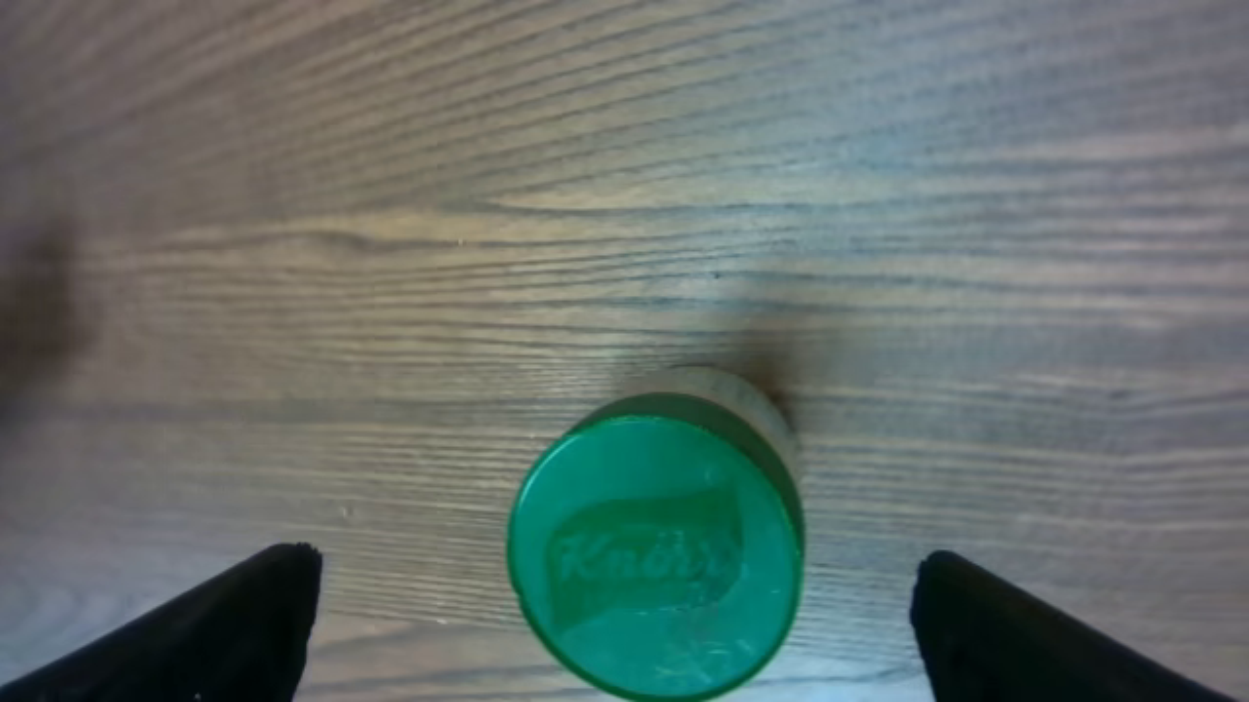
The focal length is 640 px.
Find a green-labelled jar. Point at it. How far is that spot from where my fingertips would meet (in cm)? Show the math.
Where the fingertips would meet: at (617, 580), depth ~ 9.5 cm
Green-labelled jar: at (656, 513), depth ~ 13.0 cm
Forward = object depth - fingertip depth = 13.0 - 9.5 = 3.5 cm
Right of the fingertips ~ 0.8 cm
Down from the fingertips ~ -0.1 cm
Total distance = sqrt(forward**2 + right**2 + down**2) = sqrt(3.5**2 + 0.8**2 + (-0.1)**2) = 3.6 cm
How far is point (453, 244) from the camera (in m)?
0.234
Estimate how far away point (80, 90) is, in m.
0.275
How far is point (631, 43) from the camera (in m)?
0.211
